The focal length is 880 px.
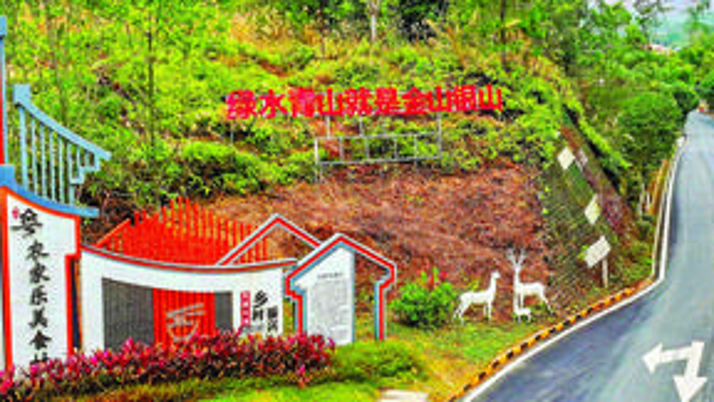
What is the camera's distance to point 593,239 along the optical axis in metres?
27.1

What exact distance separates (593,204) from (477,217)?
6240mm

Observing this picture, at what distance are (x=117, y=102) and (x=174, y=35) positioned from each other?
3.01 metres

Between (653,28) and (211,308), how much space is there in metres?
51.5

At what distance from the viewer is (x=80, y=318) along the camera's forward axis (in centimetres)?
1498

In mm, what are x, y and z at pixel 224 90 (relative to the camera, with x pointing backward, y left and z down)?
(-25927, 3702, -3214)

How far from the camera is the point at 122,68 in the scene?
20.2m

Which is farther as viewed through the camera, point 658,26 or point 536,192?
point 658,26

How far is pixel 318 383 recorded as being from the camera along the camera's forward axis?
16.2 m

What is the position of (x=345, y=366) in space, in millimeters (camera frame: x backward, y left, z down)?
(-16399, 132, 3005)

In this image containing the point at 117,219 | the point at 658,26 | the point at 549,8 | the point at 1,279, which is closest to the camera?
the point at 1,279

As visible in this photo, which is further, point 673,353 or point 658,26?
point 658,26

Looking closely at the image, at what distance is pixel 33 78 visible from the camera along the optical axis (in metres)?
20.0

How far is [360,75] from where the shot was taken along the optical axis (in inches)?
1191

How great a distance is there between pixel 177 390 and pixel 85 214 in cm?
328

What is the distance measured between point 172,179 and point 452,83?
11262 mm

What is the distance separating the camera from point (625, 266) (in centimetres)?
2789

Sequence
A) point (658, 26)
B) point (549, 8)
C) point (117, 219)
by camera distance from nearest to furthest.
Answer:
point (117, 219)
point (549, 8)
point (658, 26)

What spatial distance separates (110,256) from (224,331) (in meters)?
2.54

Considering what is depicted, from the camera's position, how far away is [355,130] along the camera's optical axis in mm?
27066

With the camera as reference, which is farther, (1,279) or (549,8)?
(549,8)

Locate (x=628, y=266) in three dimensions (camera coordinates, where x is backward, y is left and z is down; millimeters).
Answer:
(-28003, -8970, 2165)

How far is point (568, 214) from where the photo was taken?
1041 inches
